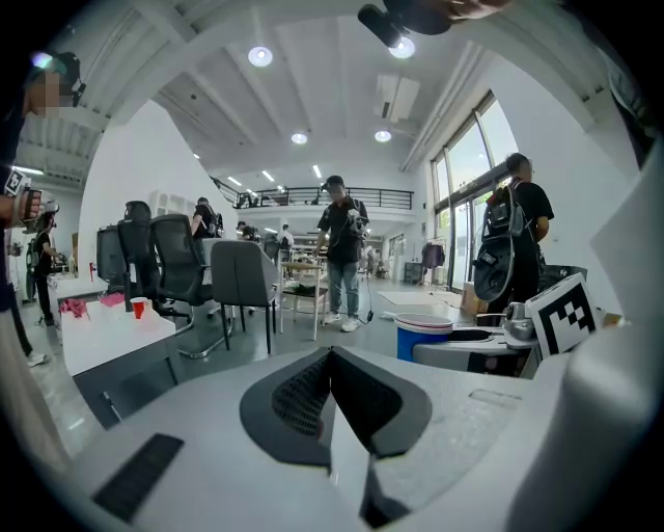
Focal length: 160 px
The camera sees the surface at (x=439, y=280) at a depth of 4.04 m.
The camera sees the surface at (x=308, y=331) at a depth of 1.46 m.
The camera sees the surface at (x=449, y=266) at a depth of 3.55 m.
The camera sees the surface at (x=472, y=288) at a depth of 1.94 m.
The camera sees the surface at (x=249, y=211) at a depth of 5.71 m.
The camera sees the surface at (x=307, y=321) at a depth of 1.71 m.
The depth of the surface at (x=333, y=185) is 1.45 m.
